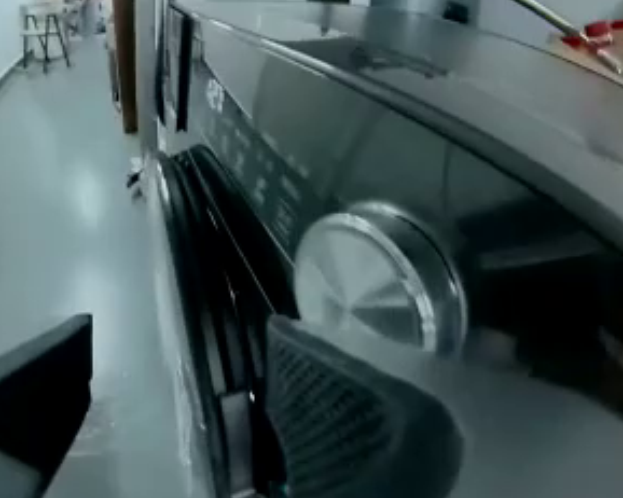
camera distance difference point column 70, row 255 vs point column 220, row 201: 0.702 meters.
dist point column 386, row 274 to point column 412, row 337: 0.020 meters.
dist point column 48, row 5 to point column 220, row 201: 3.856 meters.
